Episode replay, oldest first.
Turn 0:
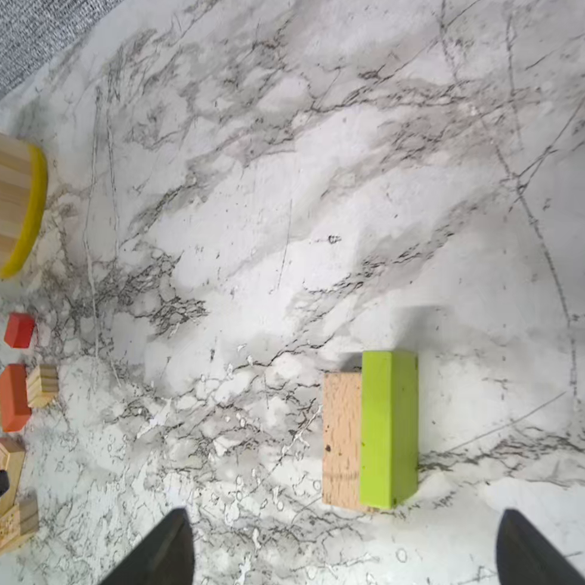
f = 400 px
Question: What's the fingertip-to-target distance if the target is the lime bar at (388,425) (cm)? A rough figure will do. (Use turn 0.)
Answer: 7

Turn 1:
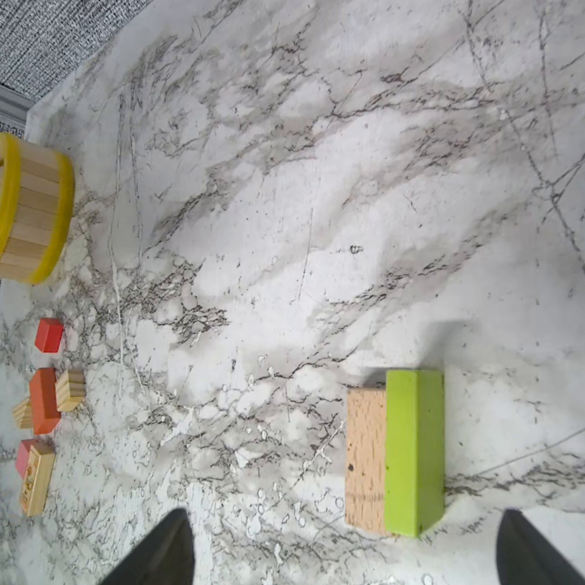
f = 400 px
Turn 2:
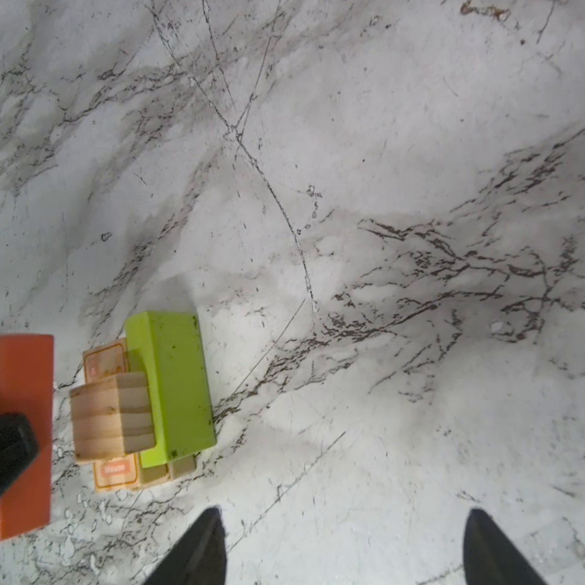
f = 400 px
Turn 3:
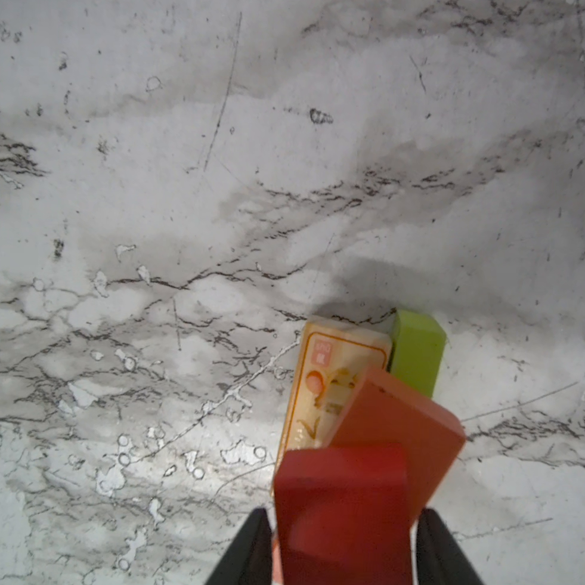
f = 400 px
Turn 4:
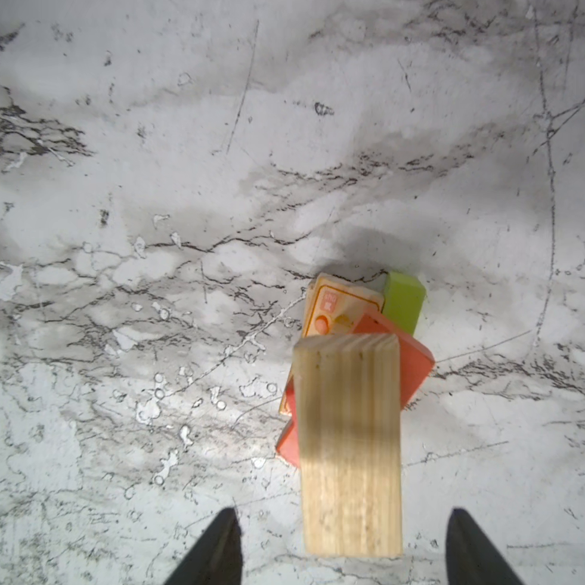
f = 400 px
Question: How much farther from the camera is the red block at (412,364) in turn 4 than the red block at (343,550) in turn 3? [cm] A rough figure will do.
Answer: 5

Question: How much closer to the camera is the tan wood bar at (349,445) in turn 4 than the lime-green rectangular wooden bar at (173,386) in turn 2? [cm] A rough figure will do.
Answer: 6

